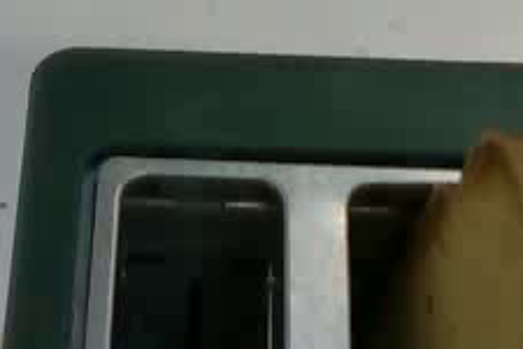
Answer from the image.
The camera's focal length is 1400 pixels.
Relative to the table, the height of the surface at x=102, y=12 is 0.0 cm.
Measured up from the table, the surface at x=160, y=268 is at 12.4 cm.
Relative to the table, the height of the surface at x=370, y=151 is 16.2 cm.
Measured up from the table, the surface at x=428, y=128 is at 16.3 cm.
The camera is 41.3 cm above the table.
